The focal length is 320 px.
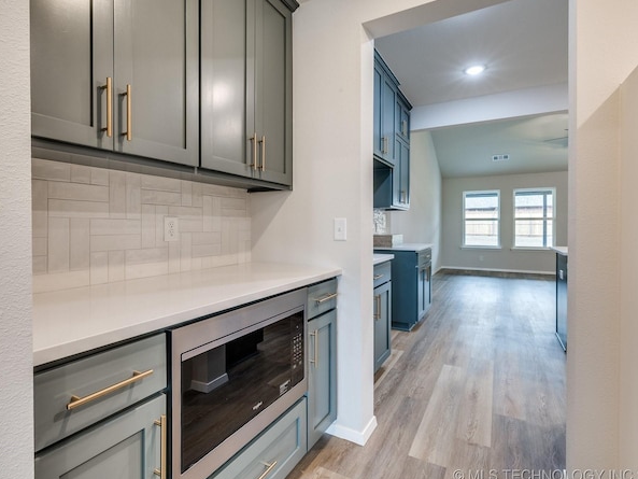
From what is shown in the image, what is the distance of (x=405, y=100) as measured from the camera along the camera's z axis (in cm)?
363

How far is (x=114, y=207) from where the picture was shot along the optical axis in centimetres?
141

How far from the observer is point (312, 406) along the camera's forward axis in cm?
162

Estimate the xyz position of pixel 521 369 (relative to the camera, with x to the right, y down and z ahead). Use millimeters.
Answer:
(1684, 1080, 2673)

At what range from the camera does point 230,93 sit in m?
1.54

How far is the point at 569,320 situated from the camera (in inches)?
52.9

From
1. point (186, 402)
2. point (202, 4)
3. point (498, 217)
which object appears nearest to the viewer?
point (186, 402)

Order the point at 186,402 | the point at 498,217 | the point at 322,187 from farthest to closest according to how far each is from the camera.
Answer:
the point at 498,217
the point at 322,187
the point at 186,402

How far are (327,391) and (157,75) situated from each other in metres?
1.65

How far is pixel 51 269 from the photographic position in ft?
3.98

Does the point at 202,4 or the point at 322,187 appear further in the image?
the point at 322,187

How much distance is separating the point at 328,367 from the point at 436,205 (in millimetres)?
7224

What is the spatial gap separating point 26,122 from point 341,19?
1693 mm

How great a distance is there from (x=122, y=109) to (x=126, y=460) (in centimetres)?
105

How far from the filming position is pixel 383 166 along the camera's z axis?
3145 millimetres

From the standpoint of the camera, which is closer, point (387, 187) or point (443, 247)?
point (387, 187)

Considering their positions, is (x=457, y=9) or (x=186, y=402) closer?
(x=186, y=402)

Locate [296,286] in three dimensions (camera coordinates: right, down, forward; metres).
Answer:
(-0.10, 0.21, 1.43)

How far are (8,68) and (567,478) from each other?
2.21 meters

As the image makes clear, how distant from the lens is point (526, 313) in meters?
4.38

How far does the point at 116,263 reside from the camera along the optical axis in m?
1.42

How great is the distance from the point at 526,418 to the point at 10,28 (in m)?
2.73

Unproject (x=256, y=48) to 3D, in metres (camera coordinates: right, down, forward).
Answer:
(-0.32, -0.98, 1.67)
